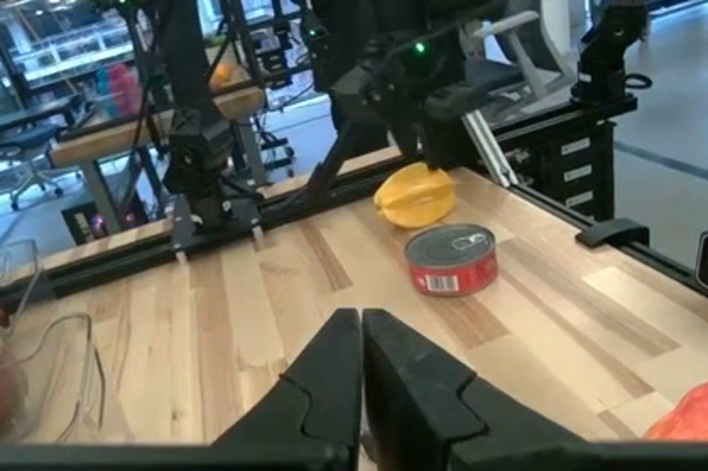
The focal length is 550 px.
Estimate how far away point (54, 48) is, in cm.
397.1
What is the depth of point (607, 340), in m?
0.40
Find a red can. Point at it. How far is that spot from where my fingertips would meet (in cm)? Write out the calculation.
Where the fingertips would meet: at (365, 332), depth ≈ 11.0 cm
Red can: at (452, 257), depth ≈ 49.8 cm
Forward = object depth − fingertip depth = 49.8 − 11.0 = 38.8 cm
Right of the fingertips ≈ 11.5 cm
Down from the fingertips ≈ 0.0 cm
Distance = √(forward² + right² + down²) = √(38.8² + 11.5² + 0.0²) = 40.5 cm
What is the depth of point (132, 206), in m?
2.32
